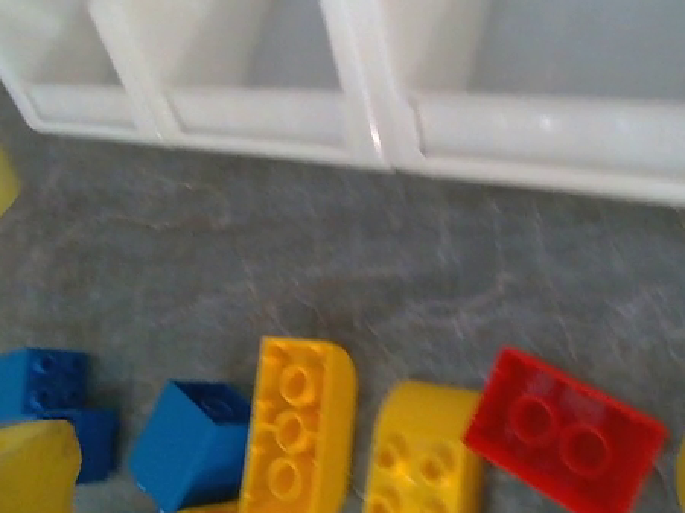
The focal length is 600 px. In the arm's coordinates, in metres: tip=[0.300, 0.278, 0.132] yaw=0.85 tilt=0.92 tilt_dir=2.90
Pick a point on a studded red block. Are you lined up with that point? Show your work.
Studded red block: at (579, 445)
Going straight down, the gripper lands at: (548, 441)
Offset right in the picture ≈ 0.008 m
Offset up in the picture ≈ -0.001 m
Picture right, in the arm's axes = (cos(yaw), sin(yaw)) = (cos(0.85), sin(0.85)) = (0.660, 0.751)
Picture up, in the arm's axes = (-sin(yaw), cos(yaw)) = (-0.751, 0.660)
Move = offset right · picture right + offset up · picture up = 0.008 · (0.660, 0.751) + (-0.001) · (-0.751, 0.660) = (0.006, 0.005) m
Target = tip + move = (0.300, 0.278) + (0.006, 0.005) = (0.306, 0.283) m
Length of the move = √(0.006² + 0.005²) = 0.008 m
Lined up (within 0.02 m)? 0.008 < 0.02, so yes
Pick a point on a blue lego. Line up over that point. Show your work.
Blue lego: at (191, 448)
Going straight down, the gripper lands at: (548, 441)
Offset right in the picture ≈ -0.127 m
Offset up in the picture ≈ -0.002 m
Picture right, in the arm's axes = (cos(yaw), sin(yaw)) = (cos(0.85), sin(0.85)) = (0.660, 0.751)
Picture up, in the arm's axes = (-sin(yaw), cos(yaw)) = (-0.751, 0.660)
Move = offset right · picture right + offset up · picture up = -0.127 · (0.660, 0.751) + (-0.002) · (-0.751, 0.660) = (-0.082, -0.097) m
Target = tip + move = (0.300, 0.278) + (-0.082, -0.097) = (0.218, 0.181) m
Length of the move = √((-0.082)² + (-0.097)²) = 0.127 m
Already lined up (within 0.02 m)? 0.127 ≥ 0.02, so no
